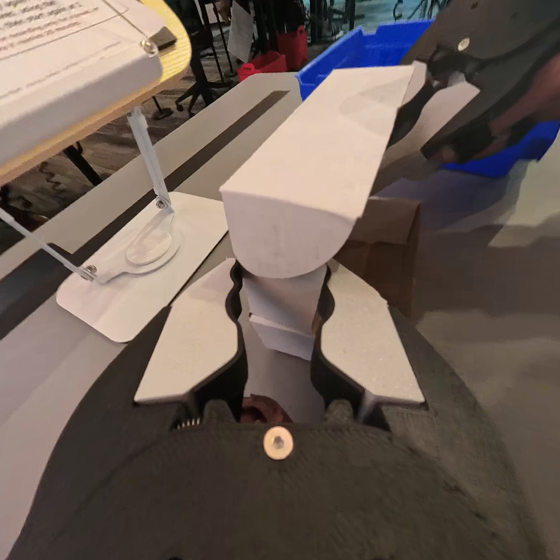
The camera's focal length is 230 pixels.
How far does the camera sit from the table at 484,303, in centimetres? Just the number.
20.5
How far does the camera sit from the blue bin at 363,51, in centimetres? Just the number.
41.3
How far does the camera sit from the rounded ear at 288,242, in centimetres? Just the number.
8.6
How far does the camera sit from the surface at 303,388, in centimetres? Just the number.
19.3
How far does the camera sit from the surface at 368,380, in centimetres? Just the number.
6.5
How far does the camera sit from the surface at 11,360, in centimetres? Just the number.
26.1
